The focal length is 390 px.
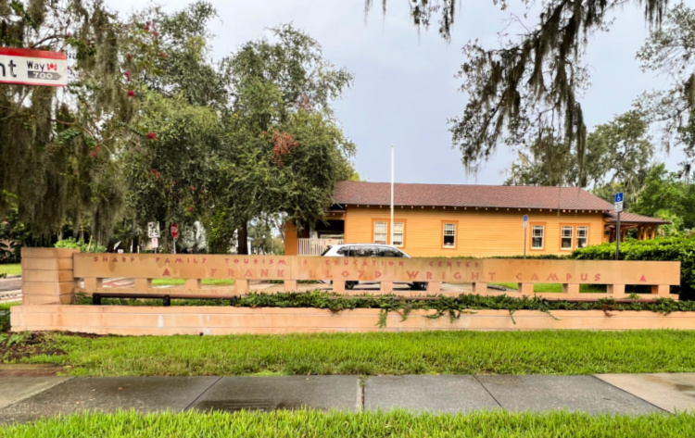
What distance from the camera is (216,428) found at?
295 centimetres

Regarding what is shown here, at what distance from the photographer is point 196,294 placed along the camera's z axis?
6.57 meters

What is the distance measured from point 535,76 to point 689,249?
507cm

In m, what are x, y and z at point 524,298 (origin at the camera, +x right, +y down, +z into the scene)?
(3.02, 1.36, 6.55)

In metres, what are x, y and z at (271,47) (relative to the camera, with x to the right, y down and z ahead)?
(-4.12, -9.34, 20.98)

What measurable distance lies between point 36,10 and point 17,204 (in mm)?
2835

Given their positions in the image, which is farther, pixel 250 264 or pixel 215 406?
pixel 250 264

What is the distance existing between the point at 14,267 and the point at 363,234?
74.0ft

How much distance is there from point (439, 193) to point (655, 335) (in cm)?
1674

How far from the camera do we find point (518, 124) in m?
6.04

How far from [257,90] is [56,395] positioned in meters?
16.8

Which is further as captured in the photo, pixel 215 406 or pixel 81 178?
pixel 81 178

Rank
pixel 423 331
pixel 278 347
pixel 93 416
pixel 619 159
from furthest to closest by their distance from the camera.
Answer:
pixel 619 159 → pixel 423 331 → pixel 278 347 → pixel 93 416

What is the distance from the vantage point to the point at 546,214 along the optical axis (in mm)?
21609

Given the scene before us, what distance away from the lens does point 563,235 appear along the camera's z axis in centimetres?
2177

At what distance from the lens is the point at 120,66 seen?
6.12 meters

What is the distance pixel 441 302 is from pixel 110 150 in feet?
20.4

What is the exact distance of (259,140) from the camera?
18.1 meters

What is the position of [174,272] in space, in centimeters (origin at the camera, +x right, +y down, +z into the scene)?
(-301, 93, 670)

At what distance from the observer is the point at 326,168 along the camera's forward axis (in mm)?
17953

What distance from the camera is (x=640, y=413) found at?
337 centimetres

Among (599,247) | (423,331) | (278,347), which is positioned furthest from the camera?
(599,247)

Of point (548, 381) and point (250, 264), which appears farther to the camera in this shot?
point (250, 264)
